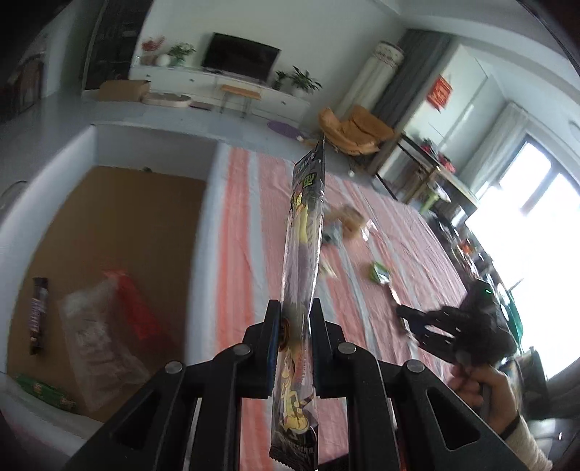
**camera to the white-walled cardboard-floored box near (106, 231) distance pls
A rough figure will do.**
About 0.24 meters

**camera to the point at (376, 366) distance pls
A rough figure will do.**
About 0.06 meters

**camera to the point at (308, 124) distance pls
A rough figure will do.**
About 2.66 meters

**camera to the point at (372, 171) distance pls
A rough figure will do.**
About 2.51 meters

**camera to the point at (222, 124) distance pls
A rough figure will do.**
About 1.89 meters

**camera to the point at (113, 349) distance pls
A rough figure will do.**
About 0.16 meters

